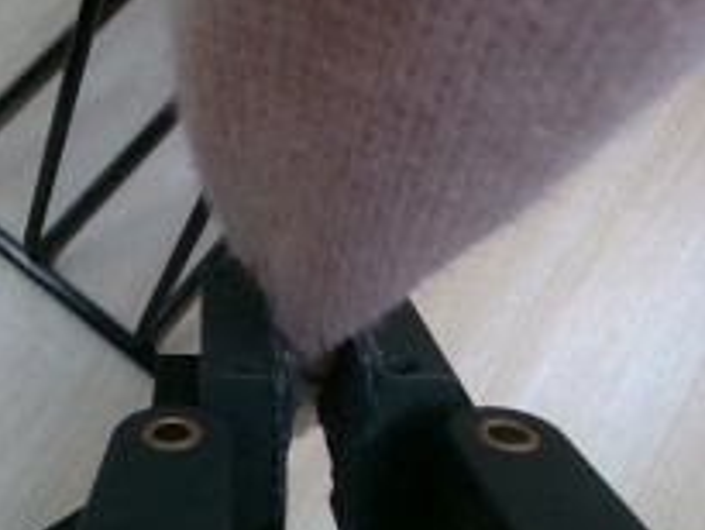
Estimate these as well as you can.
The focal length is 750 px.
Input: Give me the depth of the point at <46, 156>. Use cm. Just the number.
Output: 13.5
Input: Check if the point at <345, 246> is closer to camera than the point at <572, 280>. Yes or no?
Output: Yes.
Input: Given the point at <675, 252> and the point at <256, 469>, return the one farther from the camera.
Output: point at <675, 252>
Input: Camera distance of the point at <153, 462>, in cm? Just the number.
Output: 6.6
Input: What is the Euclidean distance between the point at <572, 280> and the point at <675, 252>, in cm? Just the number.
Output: 2.8
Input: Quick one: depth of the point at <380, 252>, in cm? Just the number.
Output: 7.9
